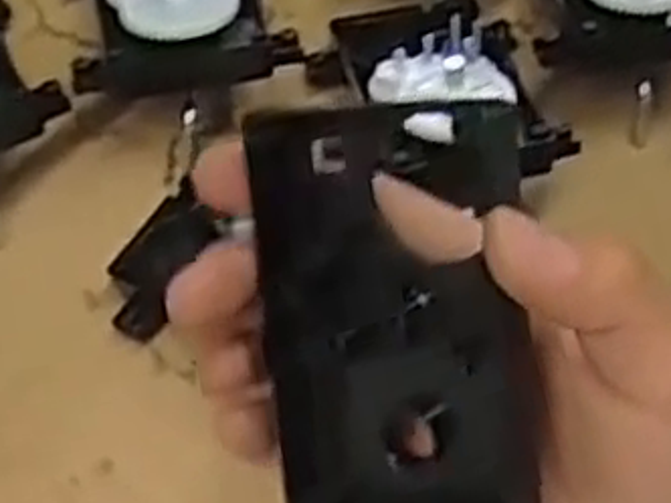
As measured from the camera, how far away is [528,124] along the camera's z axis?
47.7 centimetres

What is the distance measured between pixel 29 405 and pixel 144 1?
0.497ft

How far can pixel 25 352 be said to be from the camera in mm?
472

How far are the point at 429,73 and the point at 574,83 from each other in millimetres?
86

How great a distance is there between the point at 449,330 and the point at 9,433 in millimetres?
214

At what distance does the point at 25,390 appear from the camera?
464 mm

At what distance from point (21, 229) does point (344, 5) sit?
160 mm

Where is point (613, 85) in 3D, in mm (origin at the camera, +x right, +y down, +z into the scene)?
(110, -66, 523)

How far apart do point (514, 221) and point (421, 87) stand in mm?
218

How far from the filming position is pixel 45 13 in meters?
0.553

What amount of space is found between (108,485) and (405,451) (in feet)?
0.554

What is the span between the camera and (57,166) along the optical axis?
0.514 meters

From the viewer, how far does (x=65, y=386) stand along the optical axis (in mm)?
464

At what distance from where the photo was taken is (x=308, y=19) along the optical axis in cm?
54.8

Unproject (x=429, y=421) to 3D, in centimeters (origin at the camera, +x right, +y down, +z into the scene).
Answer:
(2.2, 3.9, 30.5)

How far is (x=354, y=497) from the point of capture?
1.024ft

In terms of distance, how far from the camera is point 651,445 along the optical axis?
27.4 centimetres

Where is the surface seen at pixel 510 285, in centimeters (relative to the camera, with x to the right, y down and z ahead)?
(3.5, 0.7, 26.3)
